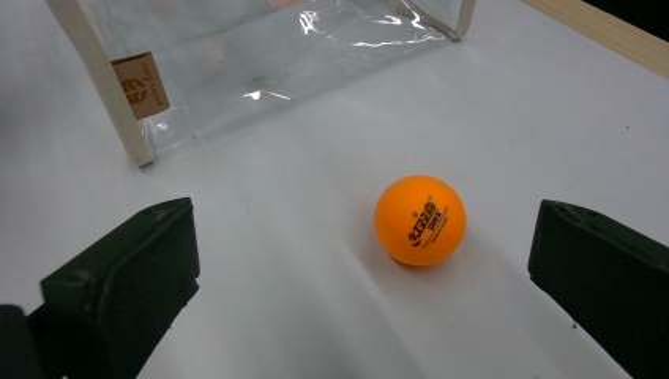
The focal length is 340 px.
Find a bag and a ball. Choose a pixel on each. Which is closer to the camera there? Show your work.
Bag: at (198, 63), depth ~ 24.4 cm
Ball: at (418, 213), depth ~ 13.5 cm
Compare the depths: 13.5 < 24.4
Closer to the camera: ball
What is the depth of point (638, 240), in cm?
7.0
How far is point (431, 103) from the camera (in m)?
0.225
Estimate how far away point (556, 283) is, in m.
0.087
